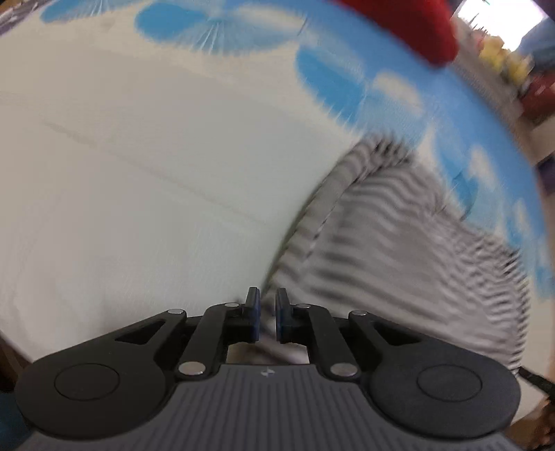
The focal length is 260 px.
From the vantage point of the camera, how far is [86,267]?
14.0 cm

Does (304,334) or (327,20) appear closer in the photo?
(304,334)

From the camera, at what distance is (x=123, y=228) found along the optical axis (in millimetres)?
157

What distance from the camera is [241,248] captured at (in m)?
0.182

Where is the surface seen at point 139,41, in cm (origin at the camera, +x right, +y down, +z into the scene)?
(-15.6, -22.7, 21.3)

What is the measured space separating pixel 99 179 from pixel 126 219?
0.136 feet

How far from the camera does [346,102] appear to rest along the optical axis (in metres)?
0.284

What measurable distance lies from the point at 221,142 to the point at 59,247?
154 mm

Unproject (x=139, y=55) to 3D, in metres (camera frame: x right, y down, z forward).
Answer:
(-0.145, -0.194, 0.206)

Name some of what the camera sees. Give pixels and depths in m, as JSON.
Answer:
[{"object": "bed", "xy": [138, 173], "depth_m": 0.172}]

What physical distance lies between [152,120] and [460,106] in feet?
2.449

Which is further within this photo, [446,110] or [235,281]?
[446,110]

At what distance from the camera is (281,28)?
1.003 feet

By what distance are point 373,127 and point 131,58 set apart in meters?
0.297

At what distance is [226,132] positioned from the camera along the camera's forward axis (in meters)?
0.210

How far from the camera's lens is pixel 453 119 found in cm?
43.6

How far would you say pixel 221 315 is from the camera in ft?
0.307

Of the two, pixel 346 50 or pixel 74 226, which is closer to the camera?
pixel 74 226
